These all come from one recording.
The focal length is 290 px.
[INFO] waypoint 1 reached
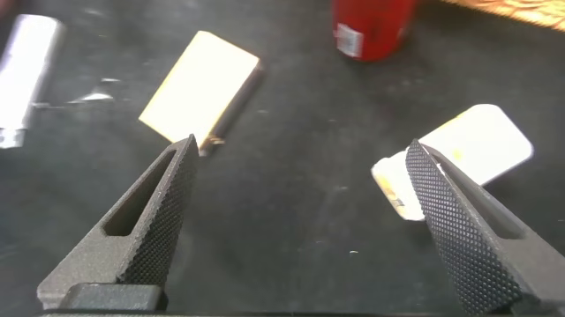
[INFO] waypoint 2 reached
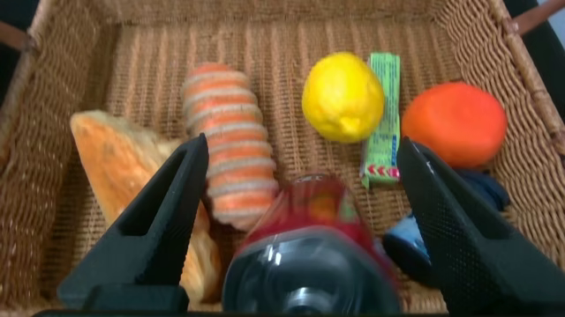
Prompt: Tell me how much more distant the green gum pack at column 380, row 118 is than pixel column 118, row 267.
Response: 6.1 inches

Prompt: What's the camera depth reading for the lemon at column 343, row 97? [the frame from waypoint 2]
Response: 8.3 inches

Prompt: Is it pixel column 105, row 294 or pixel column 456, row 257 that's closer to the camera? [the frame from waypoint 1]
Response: Pixel column 105, row 294

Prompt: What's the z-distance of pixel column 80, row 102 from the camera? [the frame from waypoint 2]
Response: 10.6 inches

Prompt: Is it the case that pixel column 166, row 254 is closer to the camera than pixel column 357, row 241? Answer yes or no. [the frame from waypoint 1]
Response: Yes

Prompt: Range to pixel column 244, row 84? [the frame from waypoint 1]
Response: 9.7 inches

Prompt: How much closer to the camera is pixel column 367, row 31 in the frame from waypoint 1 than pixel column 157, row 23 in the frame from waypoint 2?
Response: 4.5 inches

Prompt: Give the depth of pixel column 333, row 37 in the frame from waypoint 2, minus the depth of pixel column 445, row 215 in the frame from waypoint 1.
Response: 8.7 inches

